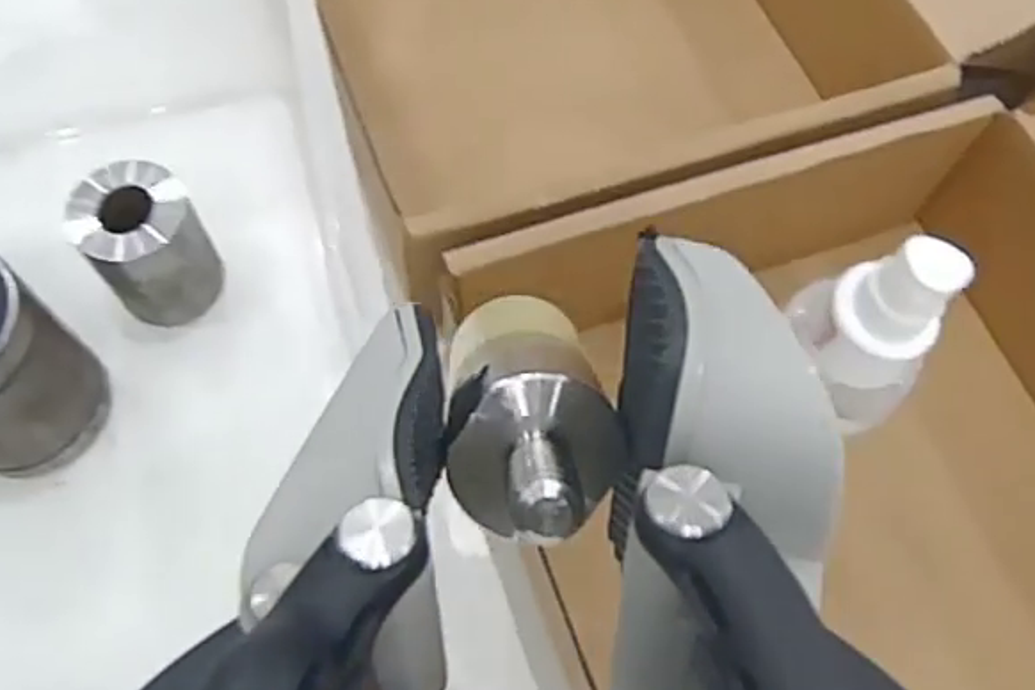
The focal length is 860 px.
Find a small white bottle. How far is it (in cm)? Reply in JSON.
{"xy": [865, 328], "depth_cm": 19.8}
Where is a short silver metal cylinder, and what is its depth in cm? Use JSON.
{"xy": [2, 347], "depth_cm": 22.7}
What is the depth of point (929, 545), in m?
0.29
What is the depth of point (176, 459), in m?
0.29
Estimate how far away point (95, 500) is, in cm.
27.9
